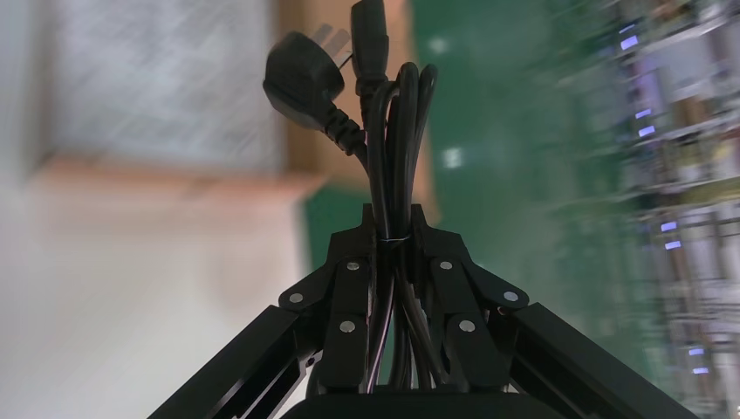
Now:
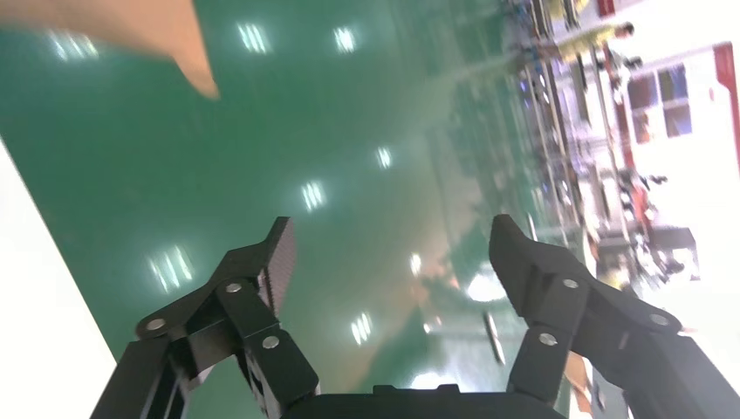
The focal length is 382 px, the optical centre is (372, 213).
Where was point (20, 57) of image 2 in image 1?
[325, 214]
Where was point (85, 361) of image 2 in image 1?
out of view
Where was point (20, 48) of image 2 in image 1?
[327, 207]
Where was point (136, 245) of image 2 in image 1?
hidden
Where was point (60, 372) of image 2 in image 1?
out of view
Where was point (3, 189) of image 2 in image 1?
hidden
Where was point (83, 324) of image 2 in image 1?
out of view
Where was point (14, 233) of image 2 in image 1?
hidden
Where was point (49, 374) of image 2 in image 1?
out of view
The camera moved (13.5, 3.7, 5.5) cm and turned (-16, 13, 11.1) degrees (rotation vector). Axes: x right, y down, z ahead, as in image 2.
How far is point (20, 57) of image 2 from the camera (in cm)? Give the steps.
Match in image 1: (325, 214)
Lens distortion: small
Without the rotation = (325, 214) rotated by (16, -13, -11.1) degrees = (219, 121)
Parallax in x = 219 − 20 = 199 px
Pixels from centre = 219 − 372 = -153 px
Depth = (focal length × move right − pixels from centre × move ahead) ÷ parallax = (382 × 13.5 − (-153) × 5.5) ÷ 199 = (5157 − (-841.5)) ÷ 199 = 5998.5 ÷ 199 = 30.1 cm
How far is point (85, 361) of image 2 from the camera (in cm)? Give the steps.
Match in image 1: out of view, so can't triangulate
Depth by eye ≈ 30.9 cm
